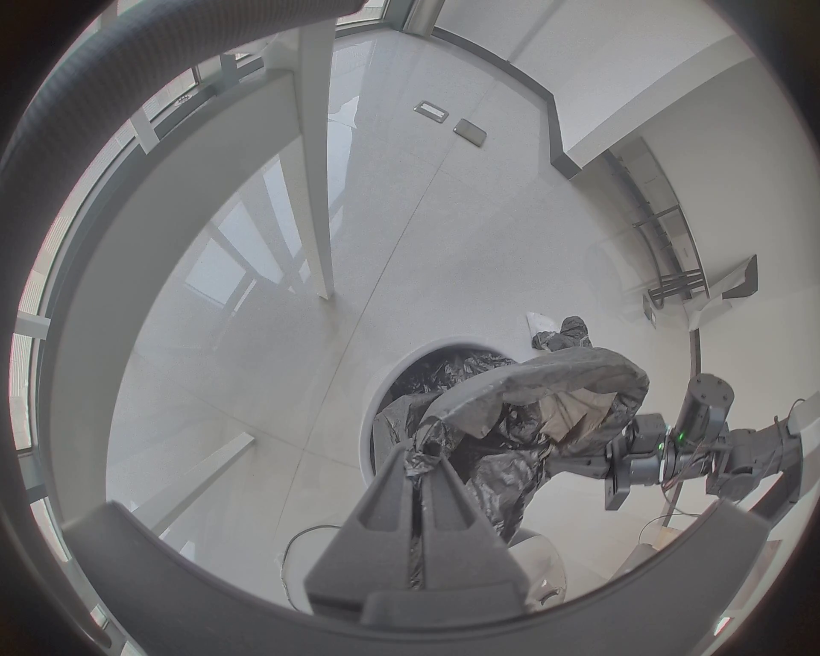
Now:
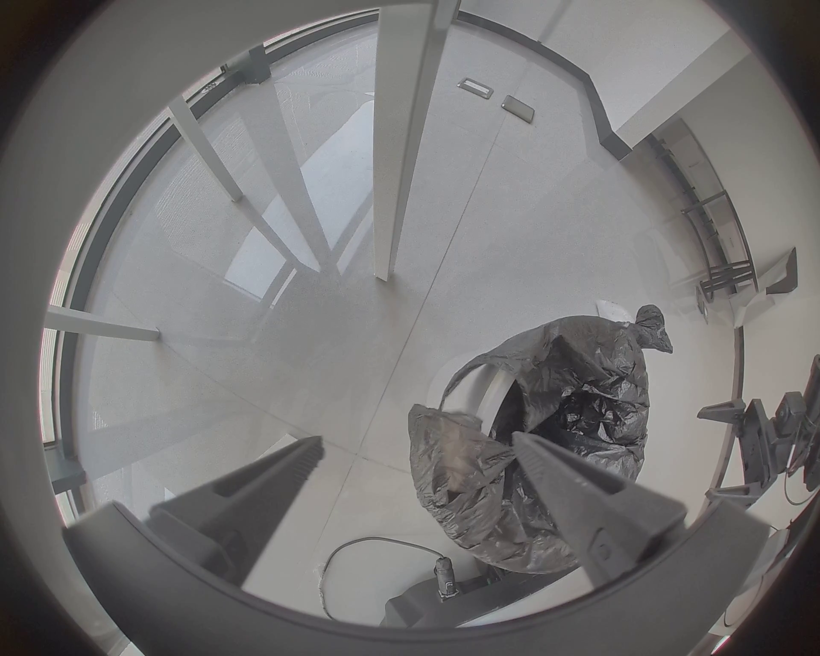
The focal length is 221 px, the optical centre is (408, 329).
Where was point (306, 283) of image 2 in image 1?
[260, 301]
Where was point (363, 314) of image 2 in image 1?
[307, 328]
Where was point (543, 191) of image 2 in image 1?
[482, 212]
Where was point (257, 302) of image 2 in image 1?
[218, 312]
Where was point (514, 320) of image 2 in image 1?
[443, 332]
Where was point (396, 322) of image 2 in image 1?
[336, 334]
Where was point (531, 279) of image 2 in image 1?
[461, 295]
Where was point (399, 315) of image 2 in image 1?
[338, 329]
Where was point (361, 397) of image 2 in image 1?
[306, 400]
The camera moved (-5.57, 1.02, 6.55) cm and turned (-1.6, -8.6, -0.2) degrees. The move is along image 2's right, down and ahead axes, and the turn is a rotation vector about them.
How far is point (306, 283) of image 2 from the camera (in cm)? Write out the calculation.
Match in image 1: (260, 301)
Lens distortion: too large to triangulate
Estimated depth ≈ 35.2 cm
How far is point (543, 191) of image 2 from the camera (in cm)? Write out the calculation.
Match in image 1: (482, 212)
Lens distortion: too large to triangulate
Estimated depth ≈ 46.9 cm
